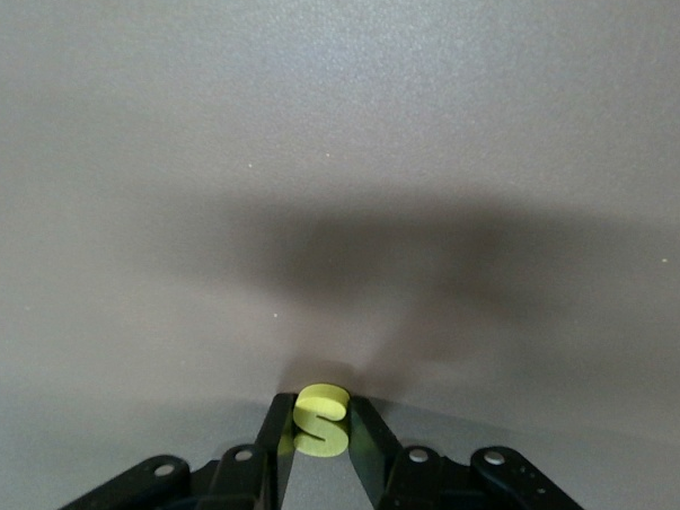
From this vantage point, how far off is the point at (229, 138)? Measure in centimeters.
About 13.1 centimeters
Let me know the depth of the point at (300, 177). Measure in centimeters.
About 13.2 centimeters
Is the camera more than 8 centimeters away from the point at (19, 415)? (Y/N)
Y
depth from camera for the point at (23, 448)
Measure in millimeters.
About 174 millimeters
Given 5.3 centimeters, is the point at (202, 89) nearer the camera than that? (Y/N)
N
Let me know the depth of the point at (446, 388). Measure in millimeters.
About 148 millimeters
